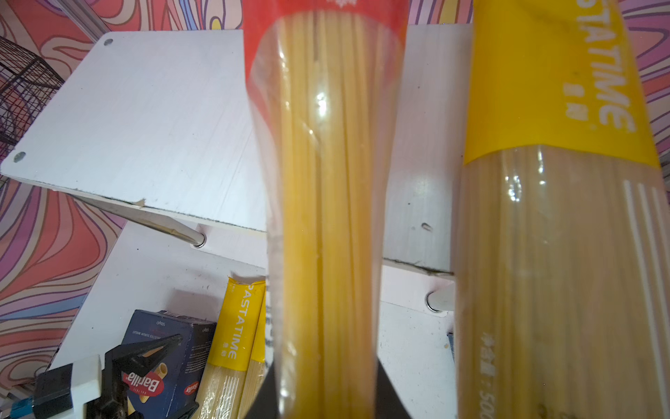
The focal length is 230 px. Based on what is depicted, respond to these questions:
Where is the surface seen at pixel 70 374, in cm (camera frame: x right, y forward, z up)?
(-25.6, 23.8, -15.8)

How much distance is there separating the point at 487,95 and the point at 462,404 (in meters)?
0.149

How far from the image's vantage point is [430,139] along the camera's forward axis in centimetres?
16.2

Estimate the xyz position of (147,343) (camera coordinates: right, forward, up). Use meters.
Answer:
(-0.251, 0.338, -0.182)

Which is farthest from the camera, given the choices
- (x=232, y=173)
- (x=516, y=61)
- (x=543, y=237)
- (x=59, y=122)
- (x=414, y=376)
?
(x=414, y=376)

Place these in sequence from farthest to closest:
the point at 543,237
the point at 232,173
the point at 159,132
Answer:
the point at 159,132
the point at 232,173
the point at 543,237

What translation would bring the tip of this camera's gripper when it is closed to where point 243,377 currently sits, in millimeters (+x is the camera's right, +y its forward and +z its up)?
(-141, 334, -238)

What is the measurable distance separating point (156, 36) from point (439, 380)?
2.024ft

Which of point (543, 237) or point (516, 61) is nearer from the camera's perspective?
point (543, 237)

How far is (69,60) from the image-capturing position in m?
0.517

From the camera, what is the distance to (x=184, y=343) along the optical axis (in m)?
0.412

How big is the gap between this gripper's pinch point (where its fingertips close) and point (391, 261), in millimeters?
63

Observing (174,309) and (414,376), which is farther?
(174,309)

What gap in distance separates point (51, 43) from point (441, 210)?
2.607ft

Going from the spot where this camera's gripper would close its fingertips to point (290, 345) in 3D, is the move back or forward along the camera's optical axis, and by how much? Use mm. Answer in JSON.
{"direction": "back", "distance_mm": 41}

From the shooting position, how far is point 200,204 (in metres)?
0.176

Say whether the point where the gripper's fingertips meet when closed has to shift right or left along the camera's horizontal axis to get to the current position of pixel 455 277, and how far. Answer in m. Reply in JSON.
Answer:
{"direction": "right", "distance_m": 0.074}

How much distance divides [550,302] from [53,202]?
831 mm

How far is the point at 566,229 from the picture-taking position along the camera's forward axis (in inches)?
3.87

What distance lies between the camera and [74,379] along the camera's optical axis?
0.768ft

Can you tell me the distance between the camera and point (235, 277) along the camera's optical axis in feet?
1.699

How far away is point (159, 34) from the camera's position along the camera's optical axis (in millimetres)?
279

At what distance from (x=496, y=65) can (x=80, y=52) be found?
80.3 cm

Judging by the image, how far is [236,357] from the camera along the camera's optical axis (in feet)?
1.428

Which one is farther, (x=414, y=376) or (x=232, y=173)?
(x=414, y=376)

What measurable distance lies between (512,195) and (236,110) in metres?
0.206

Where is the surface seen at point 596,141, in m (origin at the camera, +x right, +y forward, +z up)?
(0.126, 0.107, 0.029)
